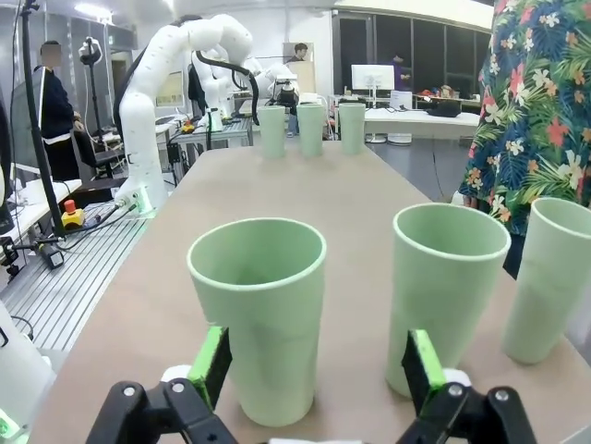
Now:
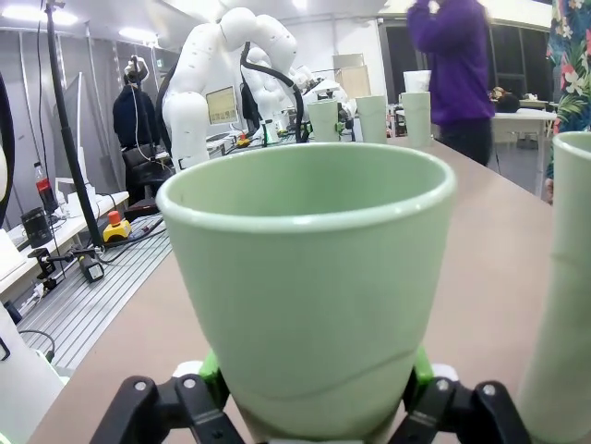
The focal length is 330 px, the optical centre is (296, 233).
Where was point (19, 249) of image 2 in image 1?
out of view
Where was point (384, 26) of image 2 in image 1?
[338, 18]
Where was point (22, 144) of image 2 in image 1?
out of view
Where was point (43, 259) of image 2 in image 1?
[9, 247]
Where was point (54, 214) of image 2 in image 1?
[11, 200]
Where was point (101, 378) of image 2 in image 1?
[93, 352]
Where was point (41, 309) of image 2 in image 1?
[8, 294]
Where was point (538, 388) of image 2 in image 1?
[388, 359]
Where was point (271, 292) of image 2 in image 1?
[229, 304]
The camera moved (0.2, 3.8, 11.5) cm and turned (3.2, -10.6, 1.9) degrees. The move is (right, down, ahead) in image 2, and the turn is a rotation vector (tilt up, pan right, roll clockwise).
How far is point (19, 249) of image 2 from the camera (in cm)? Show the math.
Match in image 1: out of view, so can't triangulate
Depth by eye: about 76.5 cm
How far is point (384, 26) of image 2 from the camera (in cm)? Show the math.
Match in image 1: (338, 18)
Lens distortion: too large to triangulate
Depth by eye: about 472.8 cm
